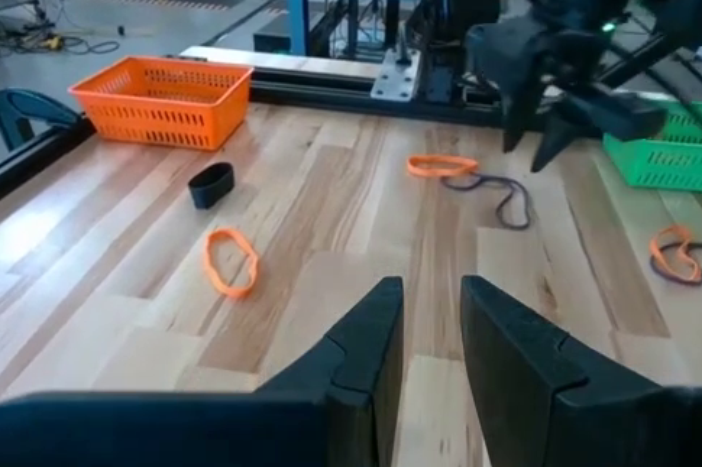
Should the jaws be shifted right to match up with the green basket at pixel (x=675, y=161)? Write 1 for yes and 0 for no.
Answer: 1
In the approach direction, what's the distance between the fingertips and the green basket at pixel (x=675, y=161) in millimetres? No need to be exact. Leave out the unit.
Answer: 344
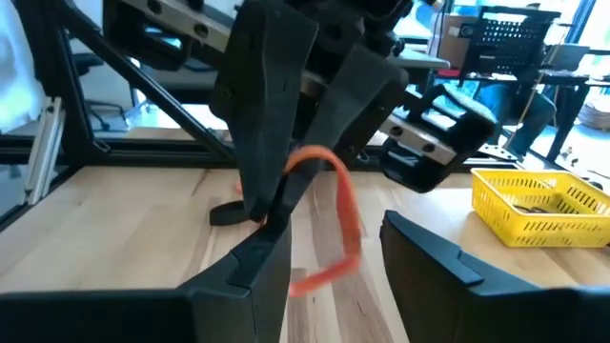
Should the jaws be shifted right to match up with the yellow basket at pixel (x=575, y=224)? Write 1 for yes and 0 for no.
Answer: 1
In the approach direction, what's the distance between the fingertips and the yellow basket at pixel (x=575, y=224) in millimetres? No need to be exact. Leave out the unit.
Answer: 213
